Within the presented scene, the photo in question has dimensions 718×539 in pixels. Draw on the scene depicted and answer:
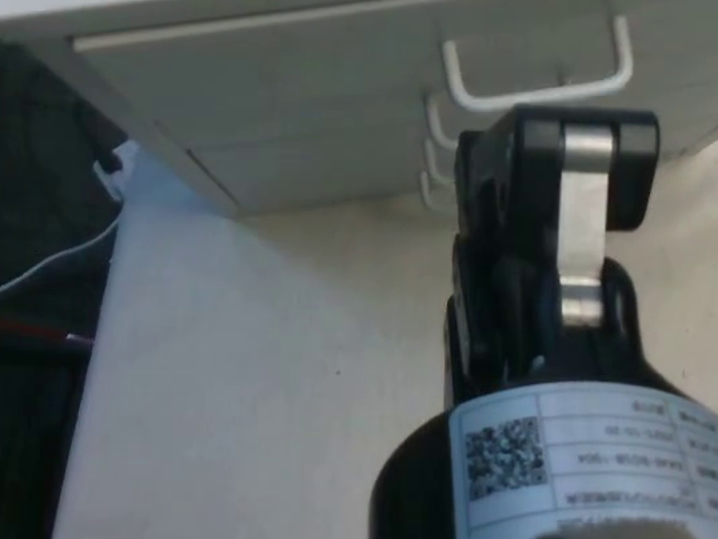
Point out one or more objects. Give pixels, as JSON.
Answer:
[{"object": "top handle", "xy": [537, 96]}, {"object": "thin white wire", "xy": [38, 267]}]

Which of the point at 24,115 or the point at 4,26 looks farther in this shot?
the point at 24,115

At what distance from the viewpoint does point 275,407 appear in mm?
583

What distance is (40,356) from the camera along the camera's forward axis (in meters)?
1.04

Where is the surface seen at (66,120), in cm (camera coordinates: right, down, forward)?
(-52.5, -26.7, 149.4)

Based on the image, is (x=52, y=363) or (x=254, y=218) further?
(x=52, y=363)

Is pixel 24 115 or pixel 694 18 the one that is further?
pixel 24 115

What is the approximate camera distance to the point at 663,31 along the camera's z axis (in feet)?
1.11

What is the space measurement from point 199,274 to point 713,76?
0.37 meters

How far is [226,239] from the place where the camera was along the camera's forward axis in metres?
0.60

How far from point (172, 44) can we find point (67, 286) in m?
1.24

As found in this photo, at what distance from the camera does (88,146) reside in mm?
1488

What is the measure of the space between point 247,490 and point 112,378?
0.13 metres

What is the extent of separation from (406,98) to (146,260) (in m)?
0.29

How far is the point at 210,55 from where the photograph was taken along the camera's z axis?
0.985 ft

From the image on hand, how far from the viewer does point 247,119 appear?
0.38 metres

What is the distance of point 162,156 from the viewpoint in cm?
43.4

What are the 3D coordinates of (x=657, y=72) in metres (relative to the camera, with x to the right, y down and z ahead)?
(0.147, -0.097, 0.398)
